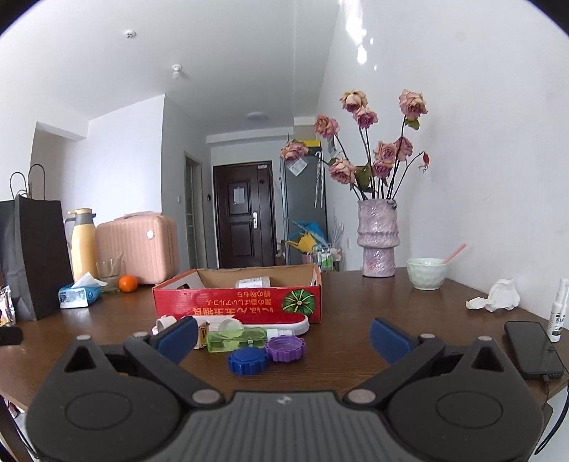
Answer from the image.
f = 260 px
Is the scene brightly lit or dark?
The scene is brightly lit.

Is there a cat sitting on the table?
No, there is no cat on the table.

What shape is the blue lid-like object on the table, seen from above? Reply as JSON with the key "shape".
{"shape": "round"}

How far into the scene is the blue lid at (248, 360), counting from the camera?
0.306 m

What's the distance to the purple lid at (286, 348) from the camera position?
0.327 m

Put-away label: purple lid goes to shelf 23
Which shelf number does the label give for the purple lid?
The label says the purple lid goes to shelf 23.

